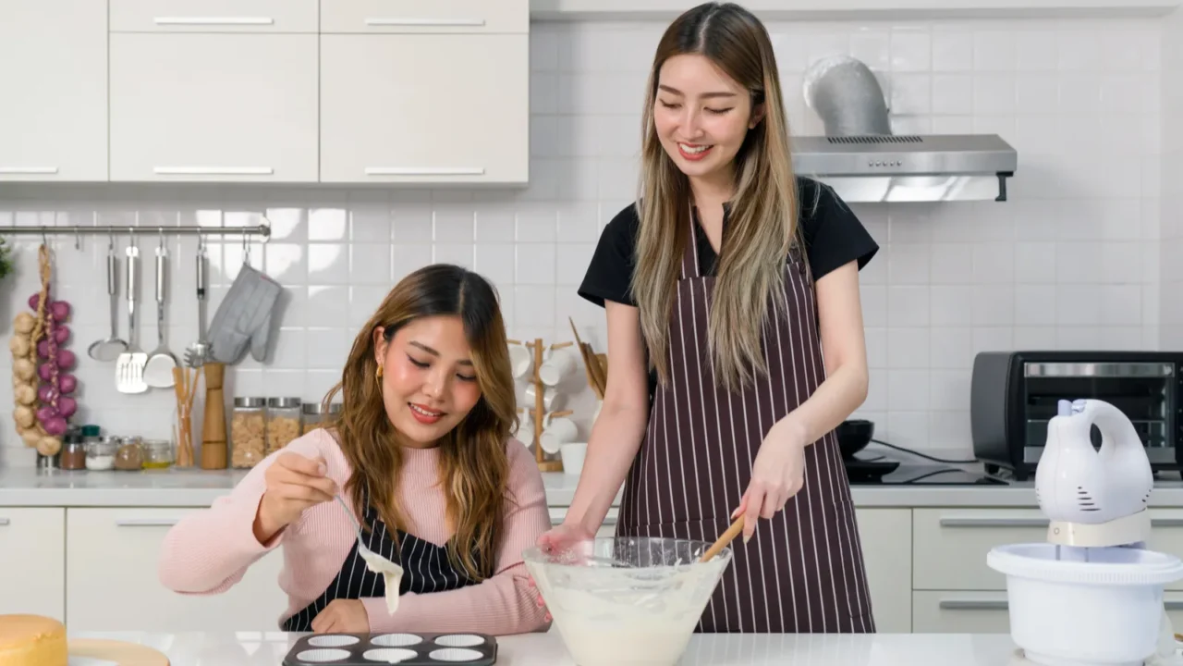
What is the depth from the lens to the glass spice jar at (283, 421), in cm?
312.3
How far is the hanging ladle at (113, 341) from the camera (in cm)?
325.8
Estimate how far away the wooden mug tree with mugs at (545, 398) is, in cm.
313.9
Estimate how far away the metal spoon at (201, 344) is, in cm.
324.8
